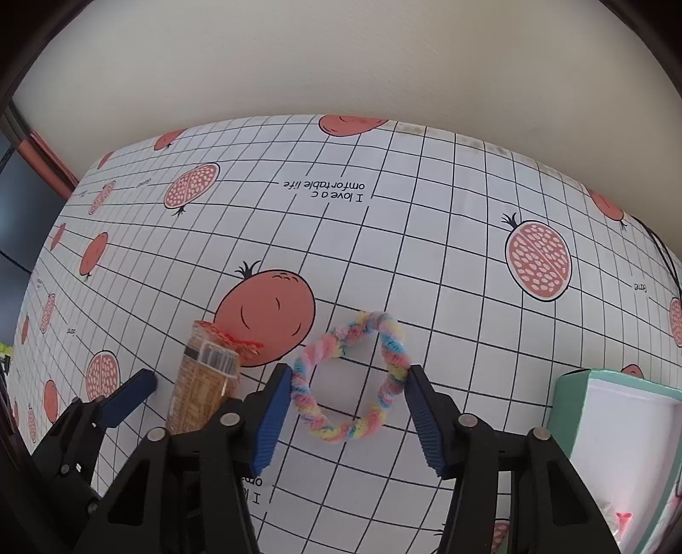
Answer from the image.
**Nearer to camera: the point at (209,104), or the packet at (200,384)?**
the packet at (200,384)

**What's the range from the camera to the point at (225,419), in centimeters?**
7.4 centimeters

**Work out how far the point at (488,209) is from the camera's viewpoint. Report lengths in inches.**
6.7 inches

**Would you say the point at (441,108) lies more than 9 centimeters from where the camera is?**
yes

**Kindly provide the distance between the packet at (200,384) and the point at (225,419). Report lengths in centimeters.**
6.2 centimeters

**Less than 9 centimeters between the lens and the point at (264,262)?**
no

